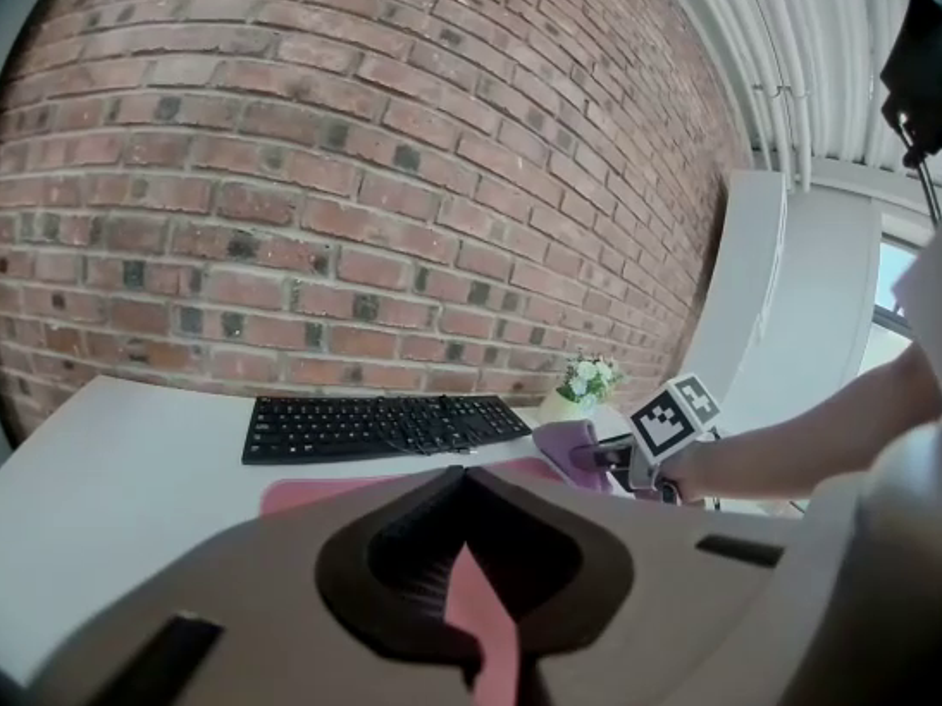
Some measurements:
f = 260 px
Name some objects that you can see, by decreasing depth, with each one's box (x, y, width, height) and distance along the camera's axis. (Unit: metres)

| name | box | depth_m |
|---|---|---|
| potted white flower plant | [539, 351, 83, 73] | 0.456 |
| black keyboard | [243, 396, 287, 69] | 0.275 |
| pink desk mat | [260, 456, 307, 61] | 0.210 |

